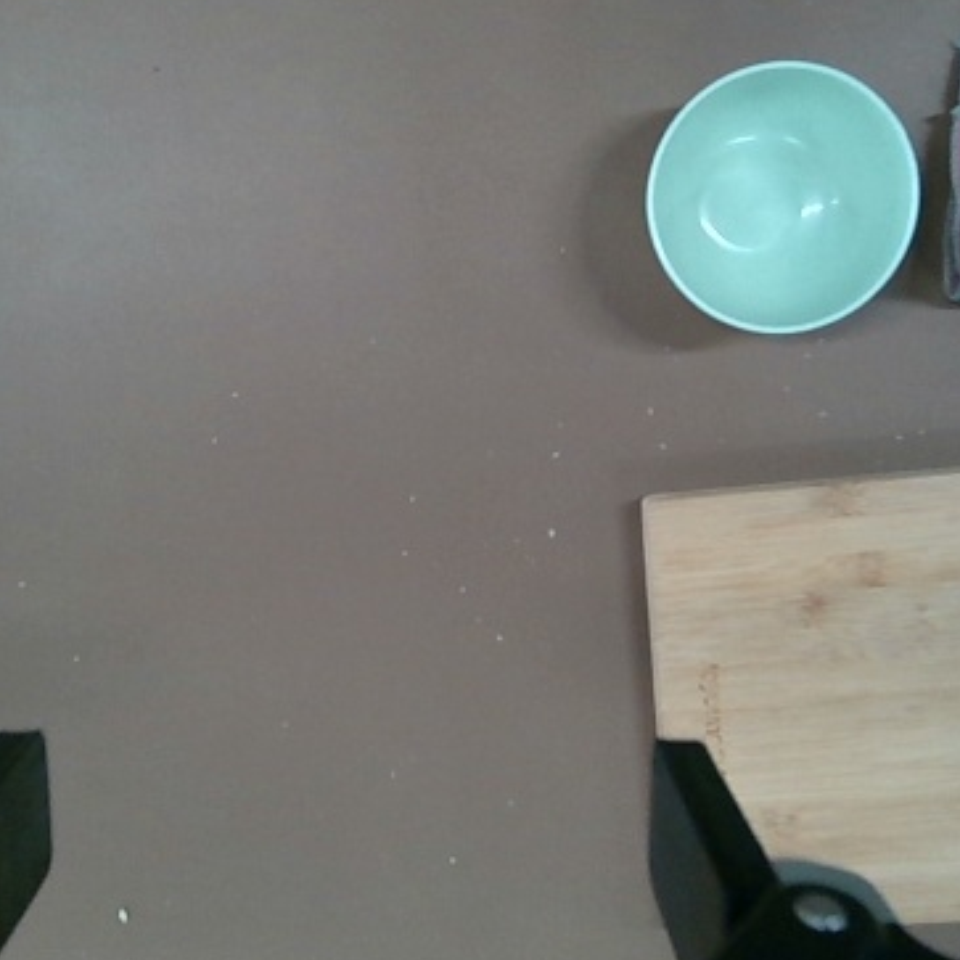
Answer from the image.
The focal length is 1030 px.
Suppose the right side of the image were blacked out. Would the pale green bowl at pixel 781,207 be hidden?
Yes.
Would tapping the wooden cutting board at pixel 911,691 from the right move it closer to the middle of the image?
Yes.
